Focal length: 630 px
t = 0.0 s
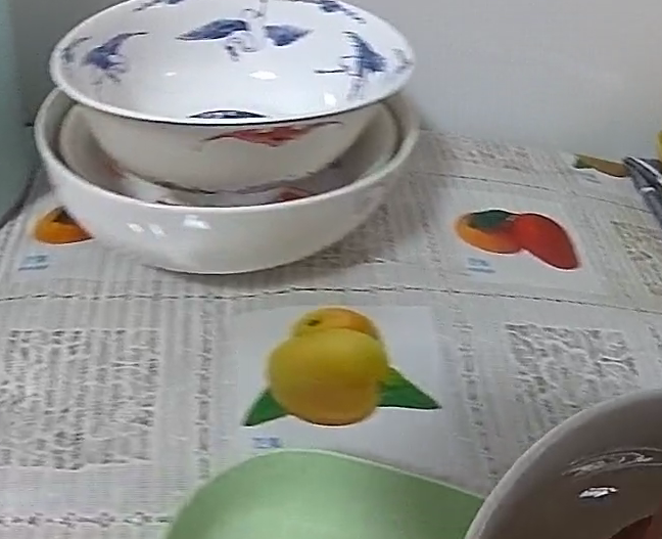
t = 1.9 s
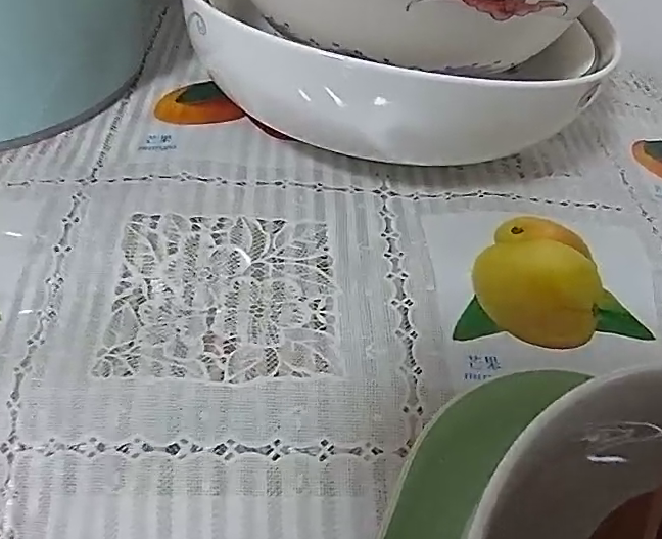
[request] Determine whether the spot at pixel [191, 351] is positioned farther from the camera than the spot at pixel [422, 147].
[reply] No
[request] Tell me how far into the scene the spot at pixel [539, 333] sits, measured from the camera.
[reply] 21.3 centimetres
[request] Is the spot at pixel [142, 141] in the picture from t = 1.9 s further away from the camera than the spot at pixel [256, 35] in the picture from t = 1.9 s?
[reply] Yes
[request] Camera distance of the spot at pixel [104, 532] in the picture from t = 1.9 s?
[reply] 15.6 centimetres
